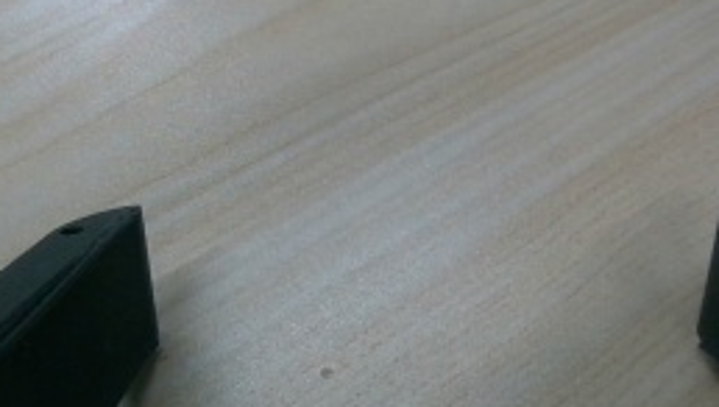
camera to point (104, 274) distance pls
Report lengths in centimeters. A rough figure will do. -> 8 cm.
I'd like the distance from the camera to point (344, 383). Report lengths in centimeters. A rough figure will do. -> 10 cm.
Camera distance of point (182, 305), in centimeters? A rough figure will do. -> 10 cm.
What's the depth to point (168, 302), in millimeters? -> 105 mm.
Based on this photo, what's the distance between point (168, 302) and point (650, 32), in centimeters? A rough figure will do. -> 11 cm.
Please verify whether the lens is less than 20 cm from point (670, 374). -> Yep.
